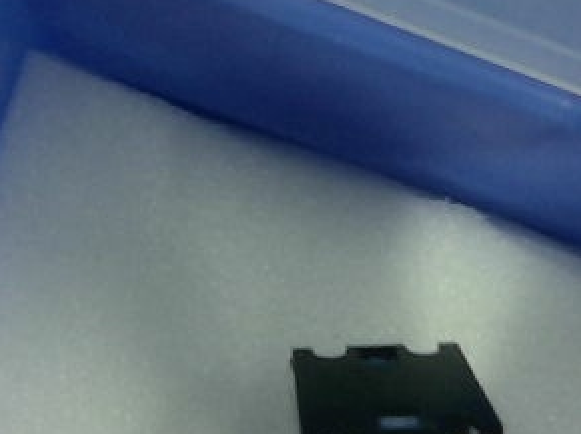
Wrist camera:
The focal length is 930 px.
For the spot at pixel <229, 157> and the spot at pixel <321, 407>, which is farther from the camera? The spot at pixel <229, 157>
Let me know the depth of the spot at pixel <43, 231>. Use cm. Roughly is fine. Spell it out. Seventeen centimetres
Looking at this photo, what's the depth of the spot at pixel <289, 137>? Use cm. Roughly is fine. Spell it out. Seventeen centimetres
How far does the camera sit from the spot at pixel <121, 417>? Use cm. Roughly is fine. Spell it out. Eighteen centimetres
